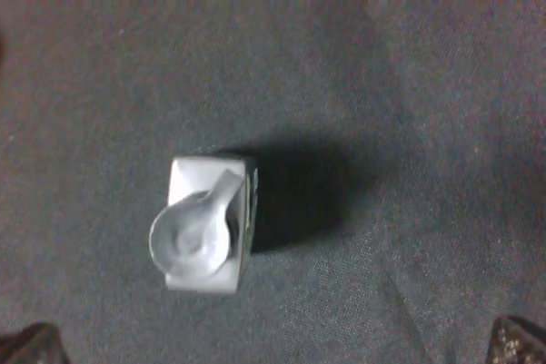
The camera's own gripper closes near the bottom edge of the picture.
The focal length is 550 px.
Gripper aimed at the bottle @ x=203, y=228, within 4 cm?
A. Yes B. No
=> A.
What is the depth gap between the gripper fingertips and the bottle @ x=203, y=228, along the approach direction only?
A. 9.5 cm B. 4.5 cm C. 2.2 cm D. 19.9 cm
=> A.
